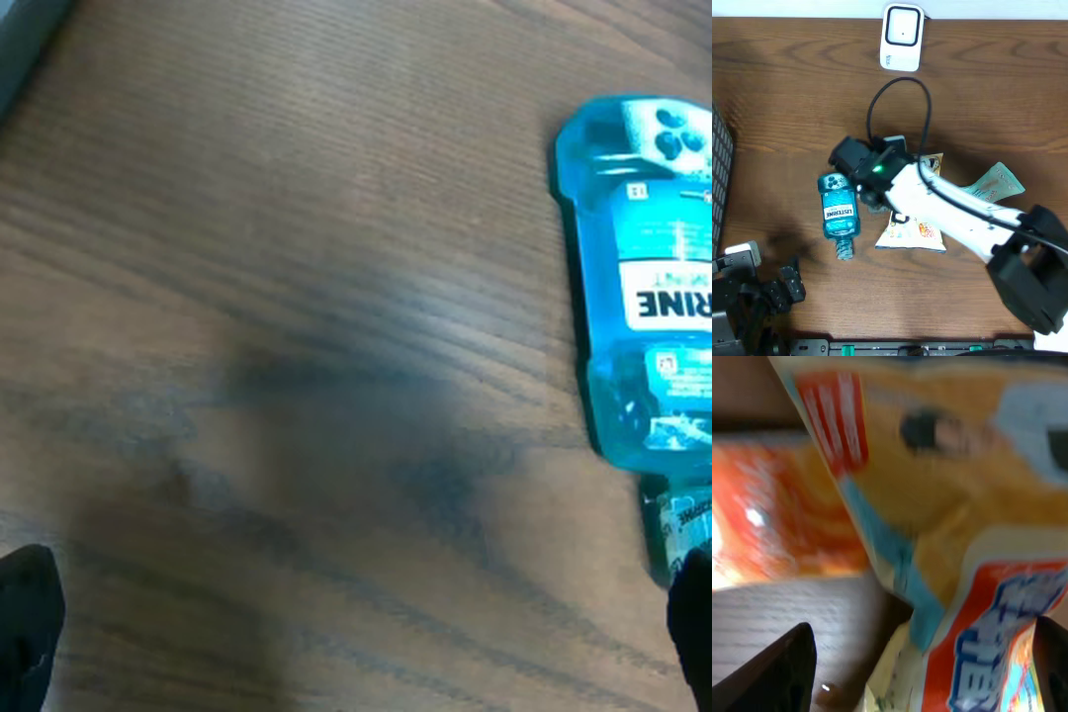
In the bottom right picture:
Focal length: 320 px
the orange packet @ (714,513) left or right of hand = left
the orange packet @ (714,513) above/below tool axis (wrist cam) (centimeters) = up 3
